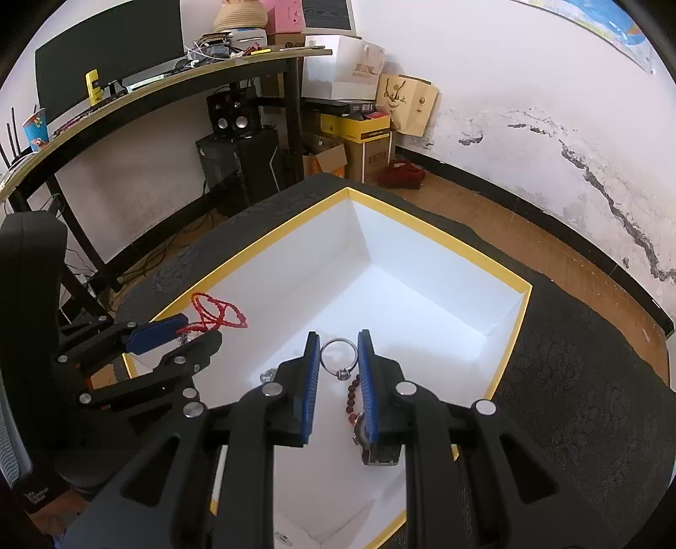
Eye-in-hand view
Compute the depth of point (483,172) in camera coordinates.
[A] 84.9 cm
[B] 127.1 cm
B
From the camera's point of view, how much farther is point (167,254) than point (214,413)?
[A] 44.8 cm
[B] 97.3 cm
B
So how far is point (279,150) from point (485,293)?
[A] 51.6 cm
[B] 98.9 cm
B
